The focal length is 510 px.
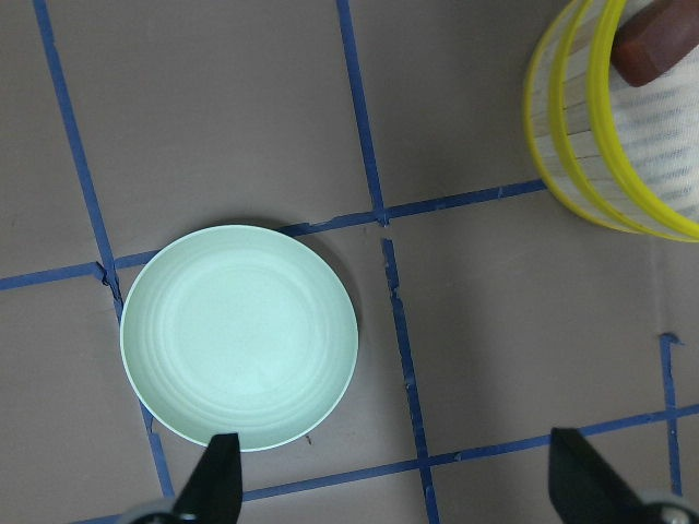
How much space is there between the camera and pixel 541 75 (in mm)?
395

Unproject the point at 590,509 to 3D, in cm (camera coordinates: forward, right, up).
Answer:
(12.3, 5.8, -6.1)

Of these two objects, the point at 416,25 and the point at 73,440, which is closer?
the point at 416,25

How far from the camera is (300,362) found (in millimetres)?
457

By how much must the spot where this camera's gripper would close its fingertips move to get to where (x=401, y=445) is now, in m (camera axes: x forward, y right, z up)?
(0.317, 0.033, -0.116)

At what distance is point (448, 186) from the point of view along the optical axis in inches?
17.42

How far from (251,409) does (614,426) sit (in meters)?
0.345

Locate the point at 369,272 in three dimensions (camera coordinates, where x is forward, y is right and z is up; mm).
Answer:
(451, 14, -10)

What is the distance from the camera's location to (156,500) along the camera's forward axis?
1.543ft

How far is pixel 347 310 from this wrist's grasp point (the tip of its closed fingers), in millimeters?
282

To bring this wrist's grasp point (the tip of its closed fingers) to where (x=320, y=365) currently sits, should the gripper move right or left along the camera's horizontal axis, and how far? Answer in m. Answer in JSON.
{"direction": "left", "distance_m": 0.042}

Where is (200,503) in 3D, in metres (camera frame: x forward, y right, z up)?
(0.112, -0.034, -0.054)

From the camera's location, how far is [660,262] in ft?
1.516

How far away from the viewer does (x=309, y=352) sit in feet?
1.492

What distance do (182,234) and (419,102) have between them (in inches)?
9.22

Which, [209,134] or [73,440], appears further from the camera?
[73,440]

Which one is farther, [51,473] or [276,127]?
[51,473]

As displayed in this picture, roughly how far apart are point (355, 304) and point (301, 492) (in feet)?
0.627

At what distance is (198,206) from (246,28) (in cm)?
15.3

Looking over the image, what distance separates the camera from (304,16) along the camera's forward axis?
16.44 inches

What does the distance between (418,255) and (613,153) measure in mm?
180

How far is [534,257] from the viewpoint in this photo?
0.456 m

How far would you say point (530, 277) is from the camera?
45.8cm

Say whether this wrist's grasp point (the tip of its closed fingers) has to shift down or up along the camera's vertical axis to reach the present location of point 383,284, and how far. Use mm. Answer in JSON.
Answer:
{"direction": "up", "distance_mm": 38}

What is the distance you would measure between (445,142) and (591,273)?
180 millimetres
